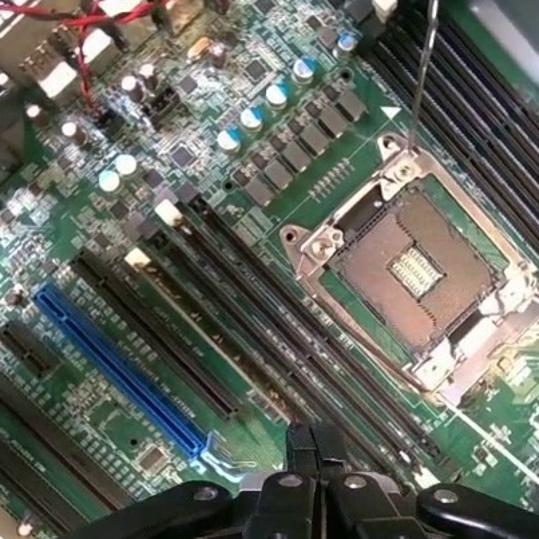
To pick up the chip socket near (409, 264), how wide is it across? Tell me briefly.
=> Looks like 0.058 m.
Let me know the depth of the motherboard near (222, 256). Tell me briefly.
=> Approximately 0.215 m.
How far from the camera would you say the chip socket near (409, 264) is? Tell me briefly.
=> Close to 0.222 m.
